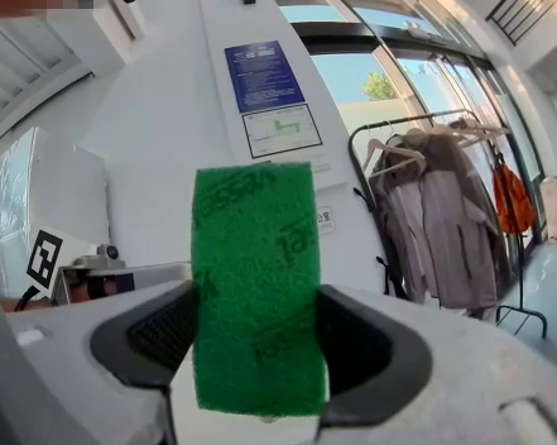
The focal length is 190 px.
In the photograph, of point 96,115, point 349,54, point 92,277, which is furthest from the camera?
point 349,54

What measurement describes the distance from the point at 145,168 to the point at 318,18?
2.006m

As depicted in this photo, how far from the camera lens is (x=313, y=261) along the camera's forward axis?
9.5cm

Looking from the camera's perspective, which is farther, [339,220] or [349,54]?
[349,54]

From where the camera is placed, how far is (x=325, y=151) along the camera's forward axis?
29.41 inches

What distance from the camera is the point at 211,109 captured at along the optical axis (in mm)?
747

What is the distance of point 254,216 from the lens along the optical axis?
9.5 cm

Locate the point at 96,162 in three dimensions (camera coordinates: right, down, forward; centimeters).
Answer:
(-77.5, -22.7, 57.7)

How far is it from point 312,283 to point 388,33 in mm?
2313

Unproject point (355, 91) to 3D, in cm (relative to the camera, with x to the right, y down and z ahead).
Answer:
(63.4, -99.3, 123.7)

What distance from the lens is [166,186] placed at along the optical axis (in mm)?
715

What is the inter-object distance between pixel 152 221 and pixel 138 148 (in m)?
0.363

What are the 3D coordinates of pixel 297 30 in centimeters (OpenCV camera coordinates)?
(19.8, -150.7, 107.0)

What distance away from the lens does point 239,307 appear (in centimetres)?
9.1

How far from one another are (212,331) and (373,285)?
81.0 cm

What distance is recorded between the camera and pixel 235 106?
0.722 metres

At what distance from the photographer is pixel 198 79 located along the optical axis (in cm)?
74.5

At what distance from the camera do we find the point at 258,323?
0.298ft

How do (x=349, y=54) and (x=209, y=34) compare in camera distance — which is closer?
(x=209, y=34)

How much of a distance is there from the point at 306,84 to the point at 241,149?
1.533ft

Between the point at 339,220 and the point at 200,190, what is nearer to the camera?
the point at 200,190

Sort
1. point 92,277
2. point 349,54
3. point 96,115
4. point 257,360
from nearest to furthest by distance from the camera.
point 257,360, point 92,277, point 96,115, point 349,54

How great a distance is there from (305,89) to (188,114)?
0.569 m
